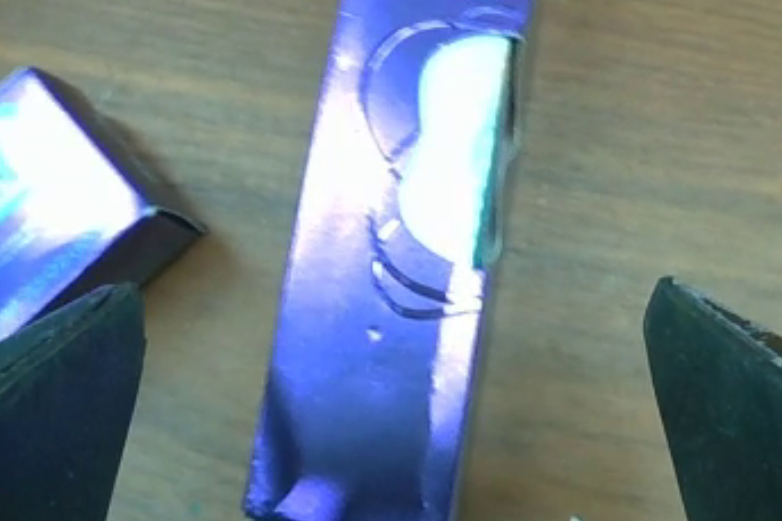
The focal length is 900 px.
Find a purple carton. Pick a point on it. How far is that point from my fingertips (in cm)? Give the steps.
Where the fingertips would meet: pixel (391, 306), depth ≈ 14.9 cm
Purple carton: pixel (394, 246), depth ≈ 17.6 cm
Ahead = object depth − fingertip depth = 17.6 − 14.9 = 2.7 cm
Right of the fingertips ≈ 0.0 cm
Down from the fingertips ≈ -0.8 cm
Straight-line distance = √(ahead² + right² + down²) = √(2.7² + 0.0² + (-0.8)²) = 2.8 cm
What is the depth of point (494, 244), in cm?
19.0
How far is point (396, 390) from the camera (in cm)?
17.0
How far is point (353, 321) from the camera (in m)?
0.173
